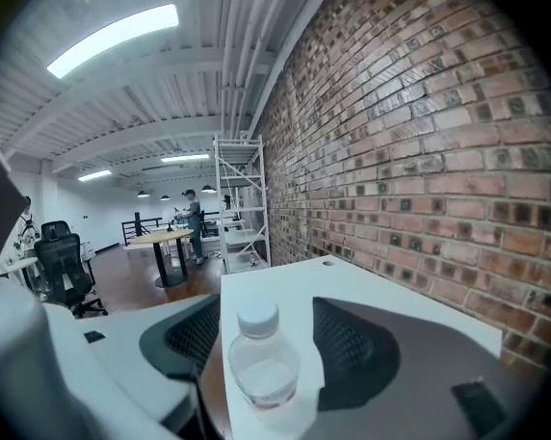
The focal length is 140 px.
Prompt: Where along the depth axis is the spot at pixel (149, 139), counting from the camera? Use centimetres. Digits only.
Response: 212.8

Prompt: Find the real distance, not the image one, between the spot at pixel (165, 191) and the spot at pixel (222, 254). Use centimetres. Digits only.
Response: 377.8

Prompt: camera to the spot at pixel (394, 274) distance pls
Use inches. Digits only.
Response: 17.3

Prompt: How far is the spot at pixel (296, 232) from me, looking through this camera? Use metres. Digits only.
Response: 1.217

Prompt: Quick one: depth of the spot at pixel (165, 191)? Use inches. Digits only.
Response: 181.4

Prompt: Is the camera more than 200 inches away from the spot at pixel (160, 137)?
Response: Nope.

